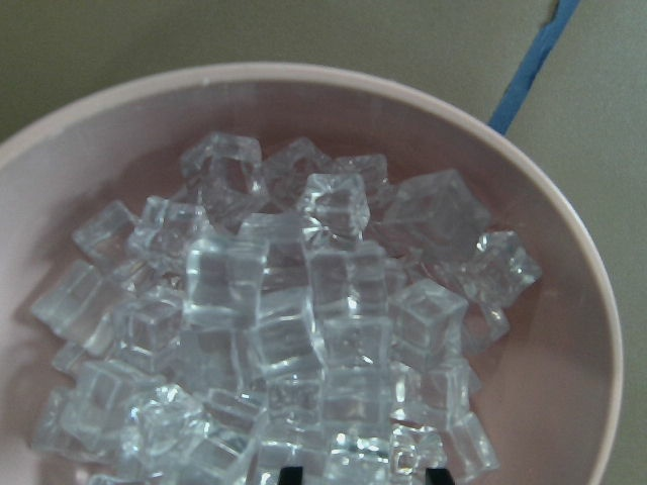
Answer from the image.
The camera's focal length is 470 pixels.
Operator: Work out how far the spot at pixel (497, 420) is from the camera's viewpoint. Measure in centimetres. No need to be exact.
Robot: 18 centimetres.
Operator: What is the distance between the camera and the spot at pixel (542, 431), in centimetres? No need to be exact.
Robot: 16 centimetres.
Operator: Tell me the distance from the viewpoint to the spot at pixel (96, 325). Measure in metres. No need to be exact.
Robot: 0.16 metres.
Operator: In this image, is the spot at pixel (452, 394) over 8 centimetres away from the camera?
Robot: Yes.
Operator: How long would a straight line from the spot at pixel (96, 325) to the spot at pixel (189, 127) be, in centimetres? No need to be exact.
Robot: 8 centimetres.
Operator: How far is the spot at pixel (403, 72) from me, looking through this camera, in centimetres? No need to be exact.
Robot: 20 centimetres.
